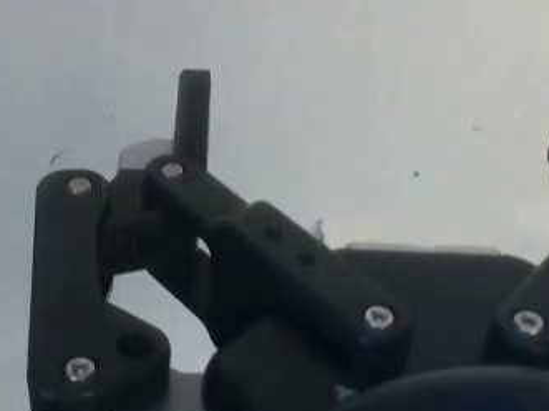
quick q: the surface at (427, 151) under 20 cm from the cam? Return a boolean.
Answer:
False
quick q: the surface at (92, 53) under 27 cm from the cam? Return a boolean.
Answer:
False
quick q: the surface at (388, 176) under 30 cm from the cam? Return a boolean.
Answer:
False
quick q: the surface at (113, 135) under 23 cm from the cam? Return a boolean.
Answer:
False
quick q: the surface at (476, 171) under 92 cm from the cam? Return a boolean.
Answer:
True
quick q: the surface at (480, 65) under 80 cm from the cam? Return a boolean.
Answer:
True
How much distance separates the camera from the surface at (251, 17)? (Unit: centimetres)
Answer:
~51.3 cm.
